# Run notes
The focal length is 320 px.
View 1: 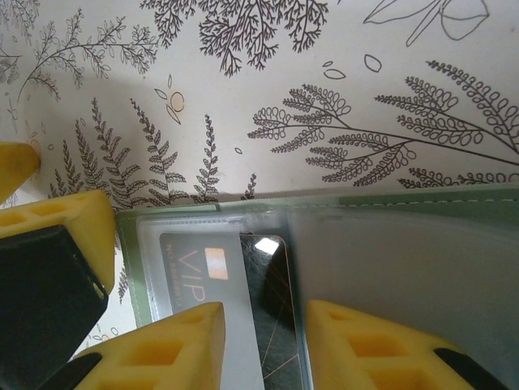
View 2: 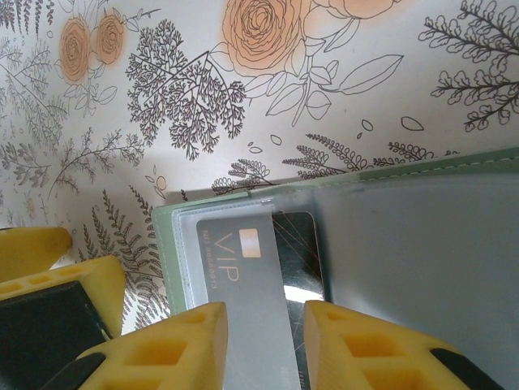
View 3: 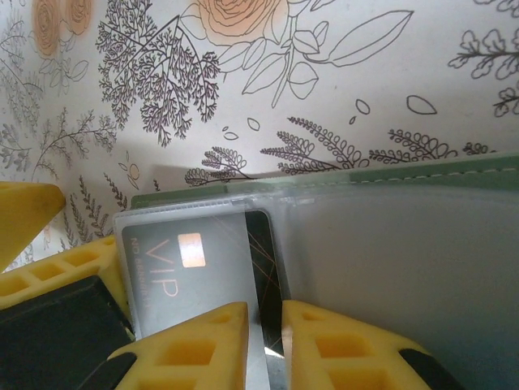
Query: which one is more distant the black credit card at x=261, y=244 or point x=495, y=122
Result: The black credit card at x=261, y=244
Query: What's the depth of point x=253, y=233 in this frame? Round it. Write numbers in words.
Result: Nine centimetres
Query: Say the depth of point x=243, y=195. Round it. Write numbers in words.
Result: Nine centimetres
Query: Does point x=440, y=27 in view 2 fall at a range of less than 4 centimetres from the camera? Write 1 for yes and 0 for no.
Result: 0
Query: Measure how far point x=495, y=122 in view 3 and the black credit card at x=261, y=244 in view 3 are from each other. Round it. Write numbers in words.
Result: Six centimetres
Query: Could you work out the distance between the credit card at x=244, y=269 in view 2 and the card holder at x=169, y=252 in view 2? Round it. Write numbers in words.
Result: Five centimetres
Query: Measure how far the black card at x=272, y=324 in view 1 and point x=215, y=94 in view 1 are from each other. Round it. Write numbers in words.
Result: Eight centimetres
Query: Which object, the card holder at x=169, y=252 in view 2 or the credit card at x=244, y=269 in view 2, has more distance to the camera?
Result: The card holder
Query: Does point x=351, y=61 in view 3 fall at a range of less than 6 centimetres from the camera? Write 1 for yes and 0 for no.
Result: 0
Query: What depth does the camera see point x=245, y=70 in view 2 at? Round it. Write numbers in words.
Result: Thirteen centimetres
